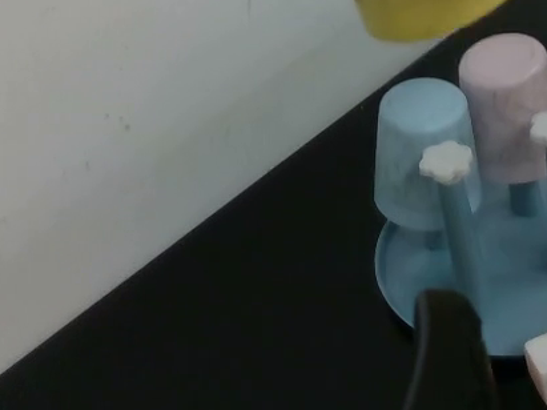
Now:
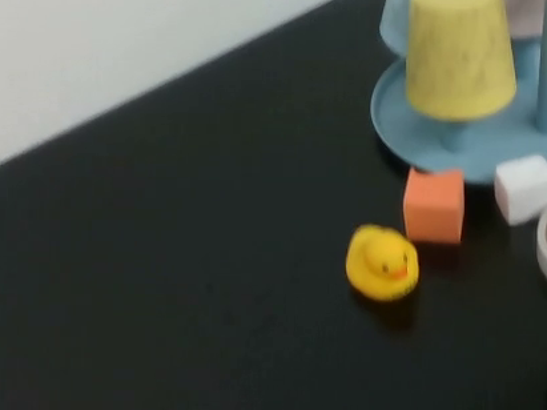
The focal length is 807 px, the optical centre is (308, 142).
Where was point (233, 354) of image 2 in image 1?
out of view
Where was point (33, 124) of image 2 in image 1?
[15, 340]
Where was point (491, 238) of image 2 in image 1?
out of view
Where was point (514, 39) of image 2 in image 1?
[513, 184]
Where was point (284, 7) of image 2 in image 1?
[267, 160]
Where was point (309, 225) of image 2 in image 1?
out of view
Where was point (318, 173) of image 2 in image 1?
[329, 362]
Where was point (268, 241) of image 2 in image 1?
out of view
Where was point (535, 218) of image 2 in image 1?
out of view
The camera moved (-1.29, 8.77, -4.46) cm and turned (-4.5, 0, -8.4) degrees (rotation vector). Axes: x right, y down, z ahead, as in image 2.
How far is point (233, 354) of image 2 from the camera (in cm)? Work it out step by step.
In image 1: out of view, so can't triangulate
Depth ≈ 51.3 cm
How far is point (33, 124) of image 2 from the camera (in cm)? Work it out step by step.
In image 1: (15, 340)
Lens distortion: small
Corrected for the turn = (15, 340) rotated by (4.5, 0, 8.4) degrees = (-2, 230)
Disparity in y = 230 − 124 = 106 px
Pixels from centre = 230 − 142 = 88 px
Depth = (focal length × move down − pixels from centre × move ahead) ÷ disparity = (807 × 8.77 − 88 × (-4.46)) ÷ 106 = (7077.39 − (-392.48)) ÷ 106 = 7469.87 ÷ 106 = 70.5 cm
